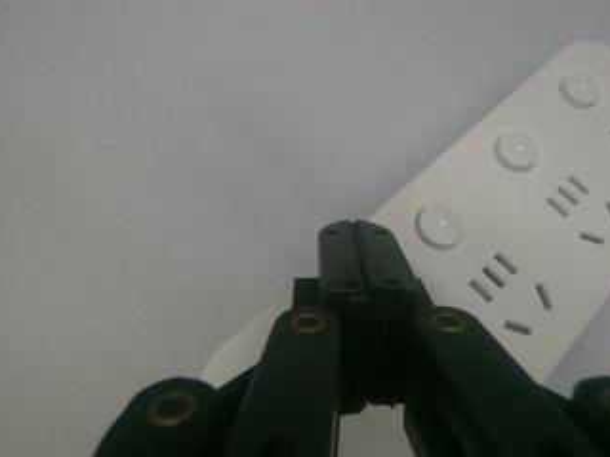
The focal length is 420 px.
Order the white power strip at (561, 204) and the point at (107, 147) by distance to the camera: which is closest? The white power strip at (561, 204) is nearer.
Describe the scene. A white power strip with round buttons and socket slots lies diagonally on a plain, pale surface. A black gripper with closed fingers reaches in from the bottom and covers part of the strip.
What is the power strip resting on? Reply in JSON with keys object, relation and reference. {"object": "power strip", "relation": "on", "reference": "plain pale surface"}
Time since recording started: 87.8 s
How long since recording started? 87.8 s
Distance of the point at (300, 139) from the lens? About 17.9 cm from the camera.
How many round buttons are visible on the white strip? Three round buttons are visible.
